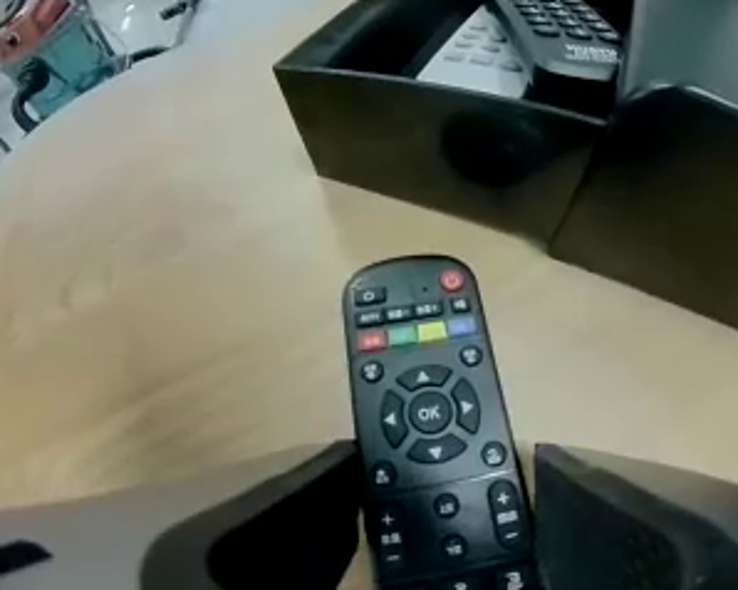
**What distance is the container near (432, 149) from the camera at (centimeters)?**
12.3cm

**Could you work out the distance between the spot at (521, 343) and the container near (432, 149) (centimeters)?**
7.5cm

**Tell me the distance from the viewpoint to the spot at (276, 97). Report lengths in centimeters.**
20.6cm

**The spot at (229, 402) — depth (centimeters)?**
13.1cm

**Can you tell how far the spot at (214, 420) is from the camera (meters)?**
0.129m

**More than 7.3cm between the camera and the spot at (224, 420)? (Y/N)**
Y

